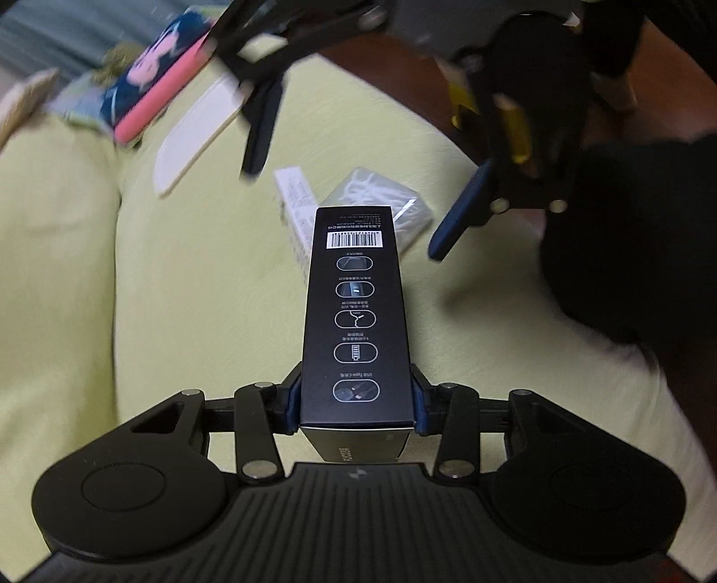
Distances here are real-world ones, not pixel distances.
Going straight from the spot at pixel (164,240) to the spot at pixel (129,394) covers 280 millimetres.
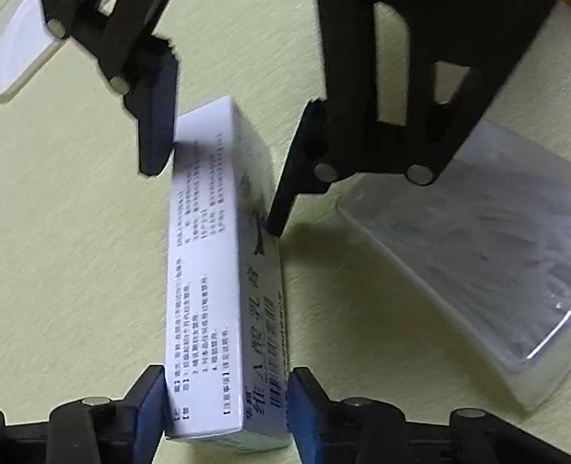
Going straight from the spot at pixel (372,302) to the spot at pixel (11,409) covers 200 millimetres.
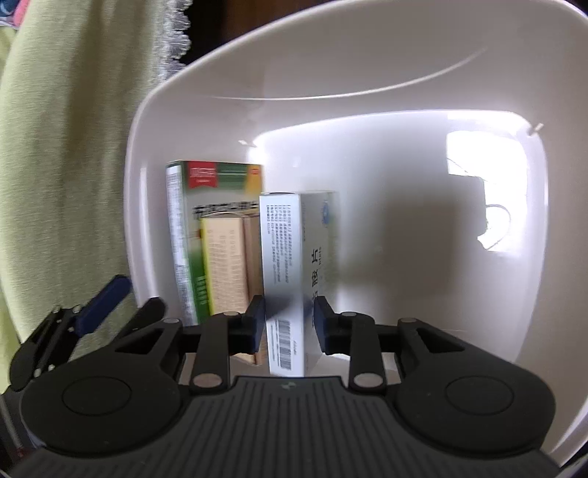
Going straight from the spot at pixel (330,154) to the spot at pixel (434,253) covers 108 millimetres.
